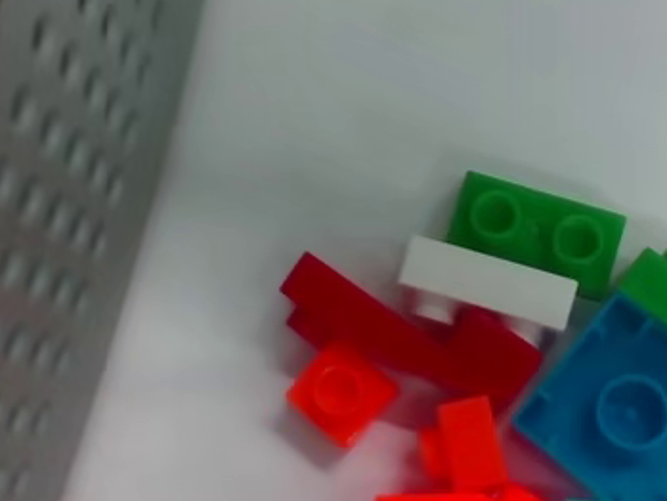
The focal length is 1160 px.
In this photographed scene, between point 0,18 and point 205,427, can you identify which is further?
point 205,427

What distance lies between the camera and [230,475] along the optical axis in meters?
0.225

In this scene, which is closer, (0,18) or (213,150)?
(0,18)

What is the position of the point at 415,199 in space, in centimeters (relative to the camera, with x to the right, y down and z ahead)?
(1.6, -1.0, 23.0)

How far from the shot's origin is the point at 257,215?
0.233 metres

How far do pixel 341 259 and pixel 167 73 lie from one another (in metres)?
0.050

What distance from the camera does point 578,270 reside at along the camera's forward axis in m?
0.216

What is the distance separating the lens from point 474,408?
0.690 feet

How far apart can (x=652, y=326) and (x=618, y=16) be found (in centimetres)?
6.4

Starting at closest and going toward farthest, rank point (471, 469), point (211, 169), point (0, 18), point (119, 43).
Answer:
point (0, 18), point (119, 43), point (471, 469), point (211, 169)

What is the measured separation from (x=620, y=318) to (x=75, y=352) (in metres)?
0.097

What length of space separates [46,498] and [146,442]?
26 mm

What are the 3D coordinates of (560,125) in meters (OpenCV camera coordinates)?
(0.045, -0.025, 0.230)

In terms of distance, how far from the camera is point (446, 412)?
21.1 centimetres

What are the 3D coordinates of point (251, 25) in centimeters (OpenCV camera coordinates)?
(-1.7, -4.7, 24.0)

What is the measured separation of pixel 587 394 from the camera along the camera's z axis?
0.697ft

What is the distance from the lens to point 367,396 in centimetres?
21.6

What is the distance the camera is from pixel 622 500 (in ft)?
0.684

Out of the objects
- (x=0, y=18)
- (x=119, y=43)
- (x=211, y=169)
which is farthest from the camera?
(x=211, y=169)

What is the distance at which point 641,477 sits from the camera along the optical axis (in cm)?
20.9

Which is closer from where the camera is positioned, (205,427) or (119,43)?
(119,43)

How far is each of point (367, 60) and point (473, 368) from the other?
6.8cm

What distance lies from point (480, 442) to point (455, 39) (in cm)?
8.2
